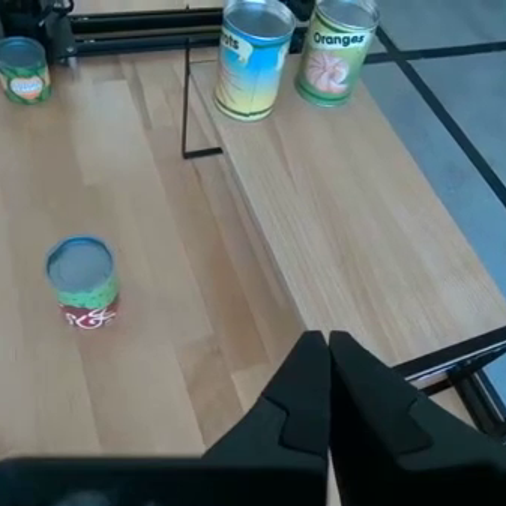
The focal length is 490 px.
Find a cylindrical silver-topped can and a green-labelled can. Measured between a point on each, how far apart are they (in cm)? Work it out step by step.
Cylindrical silver-topped can: at (254, 32), depth ≈ 43.4 cm
Green-labelled can: at (18, 51), depth ≈ 63.2 cm
Difference across the image ≈ 32.5 cm
Depth difference = 63.2 - 43.4 = 19.8 cm
Distance = √(difference across the image² + depth difference²) = √(32.5² + 19.8²) = 38.1 cm
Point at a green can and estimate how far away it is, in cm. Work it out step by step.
Pixel: (335, 65)
Edge pixels: (307, 39), (364, 59)
Size in the image = √((364 - 307)² + (59 - 39)²) = 60 px
Actual size ≈ 6.2 cm
Depth = focal length · actual size / size in the image = 490 · 6.2 / 60 = 50.6 cm
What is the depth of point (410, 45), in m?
2.513
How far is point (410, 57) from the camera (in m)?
2.452
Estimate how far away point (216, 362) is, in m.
0.519
